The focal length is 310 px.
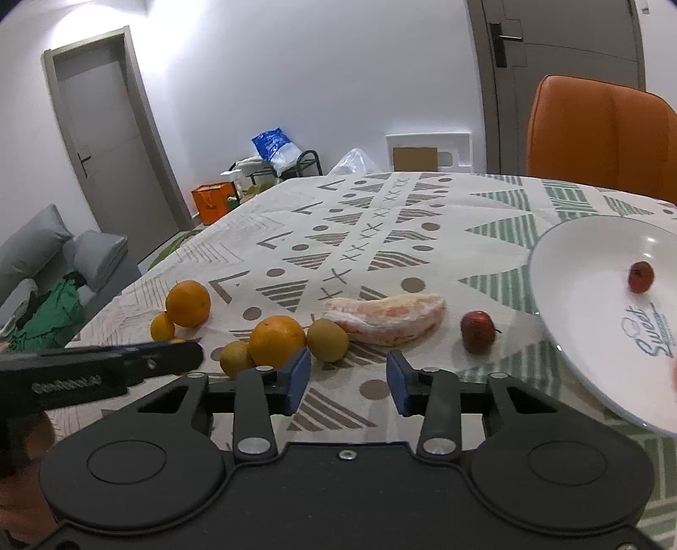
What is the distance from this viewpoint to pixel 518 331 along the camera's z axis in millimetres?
182

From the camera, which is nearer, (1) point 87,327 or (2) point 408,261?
(2) point 408,261

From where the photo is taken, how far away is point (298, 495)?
0.04 meters

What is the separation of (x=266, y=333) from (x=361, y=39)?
1710mm

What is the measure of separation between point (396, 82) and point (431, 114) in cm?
24.9

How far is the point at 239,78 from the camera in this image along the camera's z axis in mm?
1728

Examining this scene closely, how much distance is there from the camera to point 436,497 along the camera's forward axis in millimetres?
42

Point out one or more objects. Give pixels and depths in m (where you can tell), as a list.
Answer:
- pomelo segment (387, 320): 0.198 m
- white wall (296, 85): 1.627 m
- white plate (584, 296): 0.181 m
- small red fruit (641, 276)

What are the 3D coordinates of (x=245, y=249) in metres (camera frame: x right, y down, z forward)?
(-0.121, -0.036, 0.359)

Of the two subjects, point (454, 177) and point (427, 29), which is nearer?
point (454, 177)

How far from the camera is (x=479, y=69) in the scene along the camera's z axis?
1.17 meters

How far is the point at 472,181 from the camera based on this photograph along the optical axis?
38.7 cm

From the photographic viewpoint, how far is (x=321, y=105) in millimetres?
1653

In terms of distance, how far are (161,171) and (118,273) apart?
145.2 cm

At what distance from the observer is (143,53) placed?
170.7cm

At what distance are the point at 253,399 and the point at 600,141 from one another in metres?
0.74

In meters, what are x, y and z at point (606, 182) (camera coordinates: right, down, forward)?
(0.545, -0.205, 0.476)

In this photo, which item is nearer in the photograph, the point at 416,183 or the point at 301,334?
the point at 301,334
